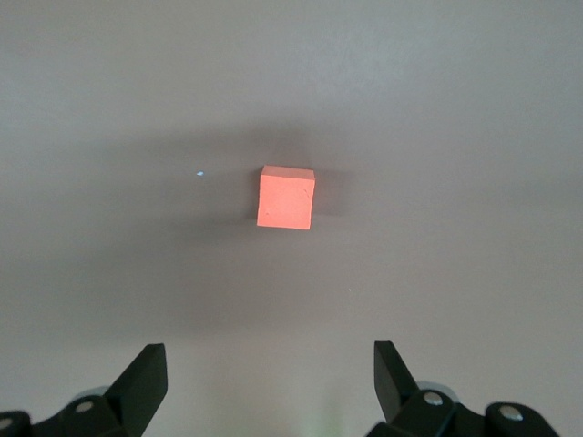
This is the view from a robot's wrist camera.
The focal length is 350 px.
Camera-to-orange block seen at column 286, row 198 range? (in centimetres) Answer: 40.2 cm
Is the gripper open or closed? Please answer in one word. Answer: Open
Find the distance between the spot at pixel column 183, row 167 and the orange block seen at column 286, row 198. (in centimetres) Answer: 14.9 cm
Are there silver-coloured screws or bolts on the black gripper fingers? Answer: Yes, there are round silver-coloured fasteners on the black fingers.
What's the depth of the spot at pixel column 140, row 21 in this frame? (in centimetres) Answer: 39.6 cm
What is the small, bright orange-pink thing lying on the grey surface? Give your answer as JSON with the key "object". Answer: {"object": "block"}
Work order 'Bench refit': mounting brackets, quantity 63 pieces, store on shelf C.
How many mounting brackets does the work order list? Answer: The work order lists 63 pieces.
